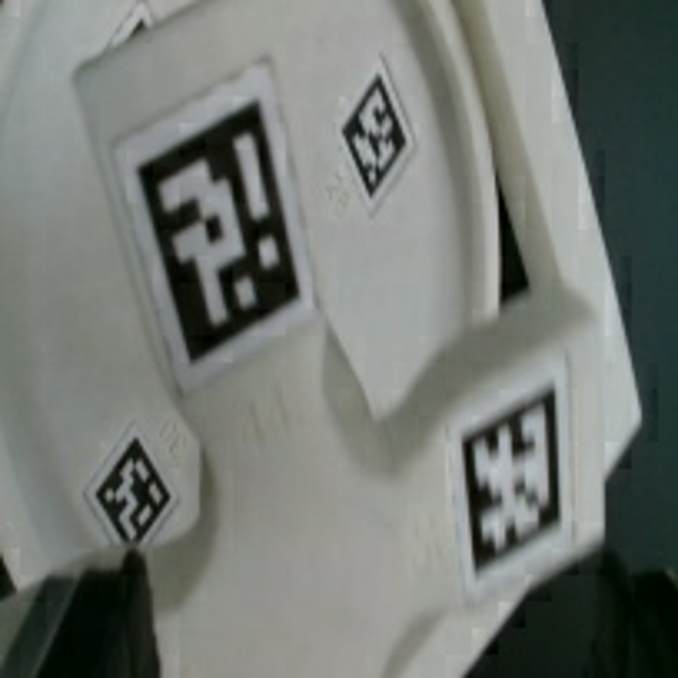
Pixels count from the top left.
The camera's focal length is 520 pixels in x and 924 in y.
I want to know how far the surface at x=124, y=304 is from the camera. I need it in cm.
Close to 20.4 centimetres.

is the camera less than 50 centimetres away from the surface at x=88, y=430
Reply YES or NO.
YES.

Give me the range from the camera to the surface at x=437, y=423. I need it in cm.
Approximately 10.9 centimetres.

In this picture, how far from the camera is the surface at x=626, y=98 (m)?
Its depth is about 0.243 metres.

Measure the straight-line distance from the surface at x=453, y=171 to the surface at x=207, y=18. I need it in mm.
Approximately 160 millimetres.

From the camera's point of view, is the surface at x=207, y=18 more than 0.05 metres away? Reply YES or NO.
YES.

